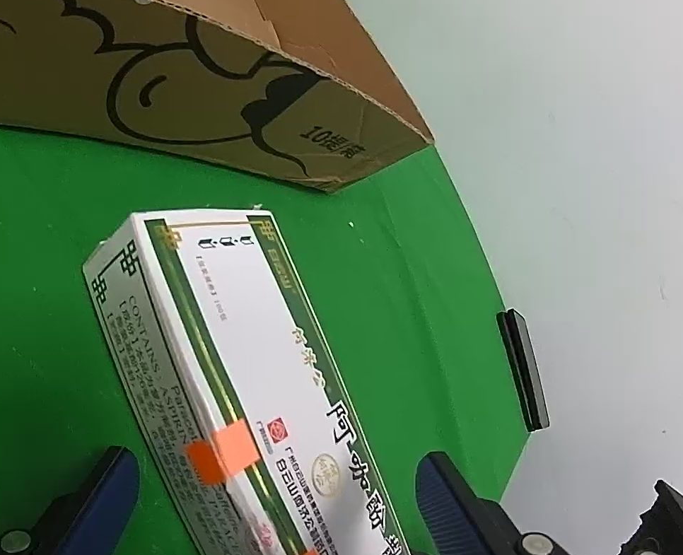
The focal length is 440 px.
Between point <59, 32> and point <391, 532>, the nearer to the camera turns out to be point <59, 32>.
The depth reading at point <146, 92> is 143 mm.
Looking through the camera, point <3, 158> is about 116 mm away.
